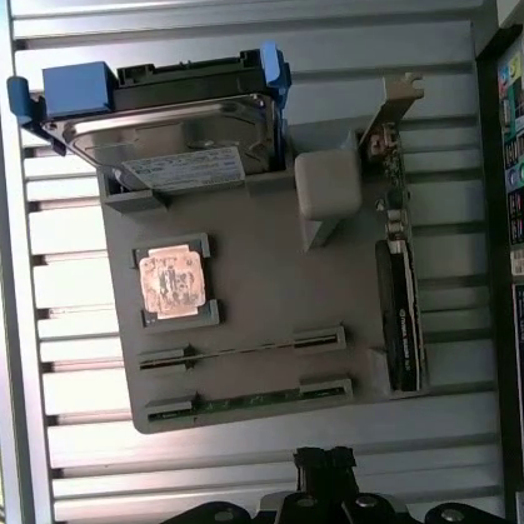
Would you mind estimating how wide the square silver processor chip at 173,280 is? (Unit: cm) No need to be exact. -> Close to 4 cm.
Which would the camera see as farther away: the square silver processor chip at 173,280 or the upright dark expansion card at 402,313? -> My answer is the square silver processor chip.
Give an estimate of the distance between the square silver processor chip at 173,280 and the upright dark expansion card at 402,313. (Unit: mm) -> It's about 158 mm.
